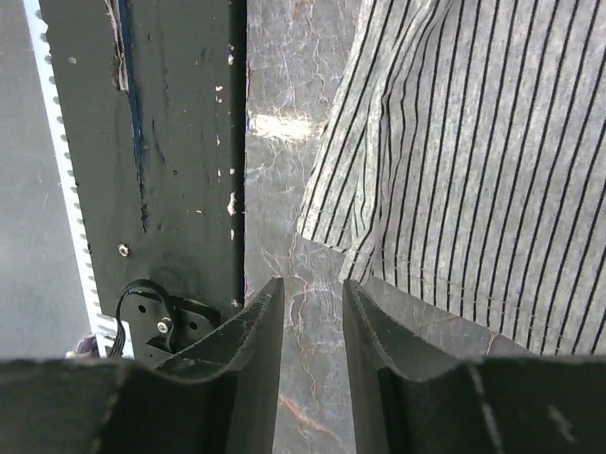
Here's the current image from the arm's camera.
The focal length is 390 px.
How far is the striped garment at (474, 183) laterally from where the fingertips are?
6.8 centimetres right
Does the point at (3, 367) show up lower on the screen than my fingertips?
yes
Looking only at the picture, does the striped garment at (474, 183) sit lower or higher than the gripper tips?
higher
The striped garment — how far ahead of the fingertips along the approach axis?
4.3 centimetres
